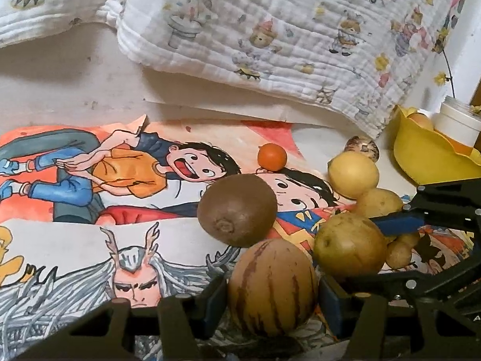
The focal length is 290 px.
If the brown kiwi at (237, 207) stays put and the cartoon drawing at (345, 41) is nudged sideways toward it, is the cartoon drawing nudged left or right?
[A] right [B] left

B

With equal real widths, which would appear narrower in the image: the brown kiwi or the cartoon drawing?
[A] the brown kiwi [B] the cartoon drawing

B

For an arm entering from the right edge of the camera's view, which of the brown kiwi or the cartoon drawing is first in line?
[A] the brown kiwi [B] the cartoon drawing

B

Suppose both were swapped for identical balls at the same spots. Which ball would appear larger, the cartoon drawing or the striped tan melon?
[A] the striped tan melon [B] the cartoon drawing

A

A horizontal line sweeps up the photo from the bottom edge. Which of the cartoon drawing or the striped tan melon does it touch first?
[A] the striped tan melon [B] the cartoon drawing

A

